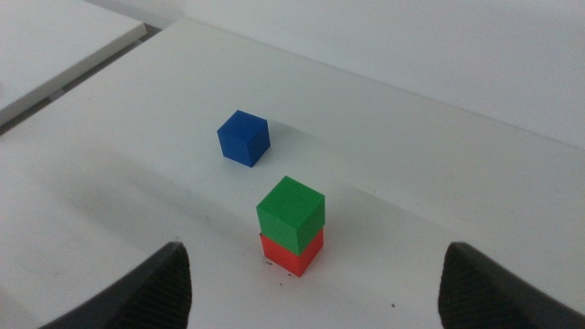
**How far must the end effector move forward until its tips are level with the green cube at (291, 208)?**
26.4 centimeters

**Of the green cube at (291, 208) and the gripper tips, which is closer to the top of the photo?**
the green cube at (291, 208)

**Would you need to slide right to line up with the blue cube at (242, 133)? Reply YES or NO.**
NO

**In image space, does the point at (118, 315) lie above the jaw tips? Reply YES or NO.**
NO

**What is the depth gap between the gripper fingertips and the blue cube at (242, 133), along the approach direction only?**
42.4 centimeters

